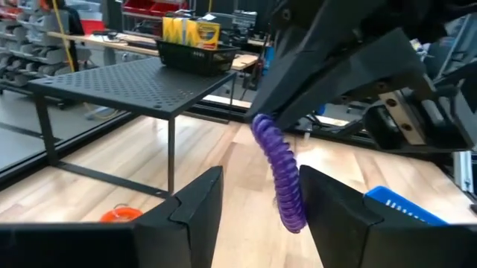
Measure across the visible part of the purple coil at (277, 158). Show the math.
Physical span: about 5.0 cm
Edges: (263, 114), (301, 229)
Span in pixels = sqrt((301 - 263)^2 + (229 - 114)^2) = 121 px
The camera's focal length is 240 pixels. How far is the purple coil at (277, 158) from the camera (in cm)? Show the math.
Distance from the camera = focal length * physical span / span in pixels = 240 * 5.0 / 121 = 9.9 cm
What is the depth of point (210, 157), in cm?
47.1
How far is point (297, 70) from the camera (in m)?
0.104
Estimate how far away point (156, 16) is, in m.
4.003
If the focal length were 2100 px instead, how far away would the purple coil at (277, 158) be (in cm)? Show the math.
Distance from the camera = focal length * physical span / span in pixels = 2100 * 5.0 / 121 = 86.8 cm
